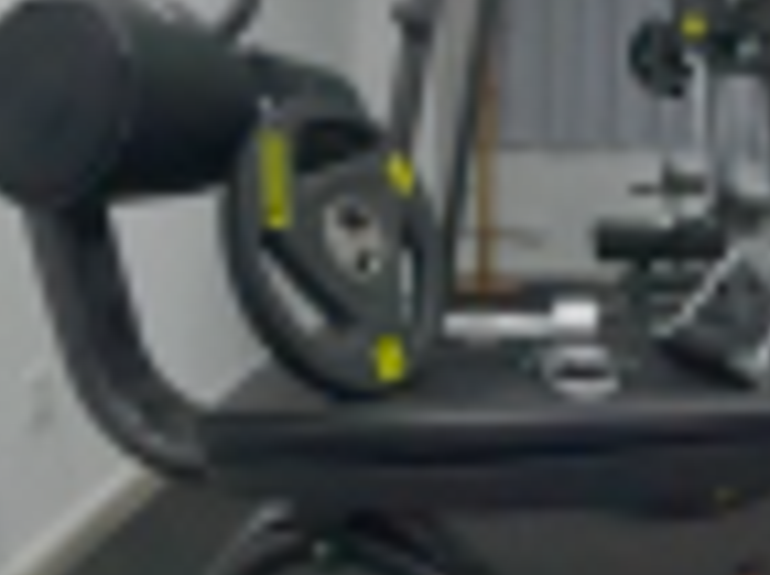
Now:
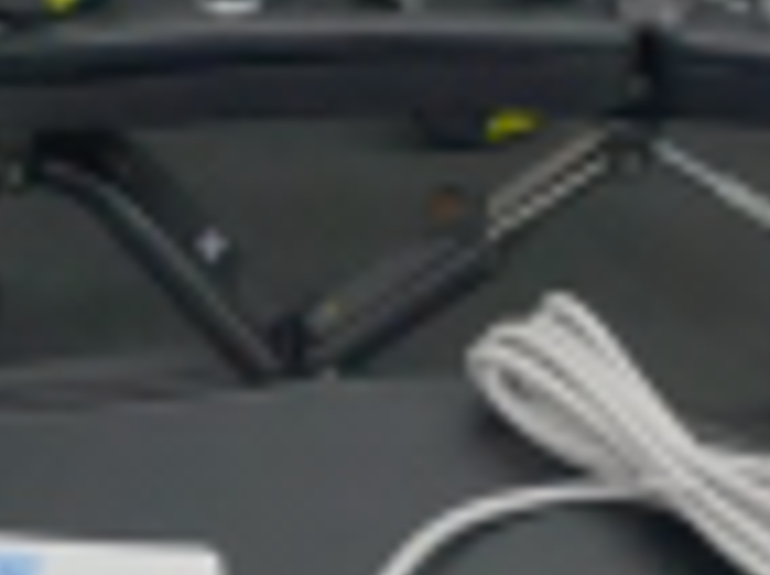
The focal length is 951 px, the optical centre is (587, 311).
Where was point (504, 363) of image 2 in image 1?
out of view
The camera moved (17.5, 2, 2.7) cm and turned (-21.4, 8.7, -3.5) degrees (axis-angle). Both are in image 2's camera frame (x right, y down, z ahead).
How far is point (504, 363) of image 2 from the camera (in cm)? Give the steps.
Match in image 1: out of view, so can't triangulate
Estimated depth ~ 39.5 cm
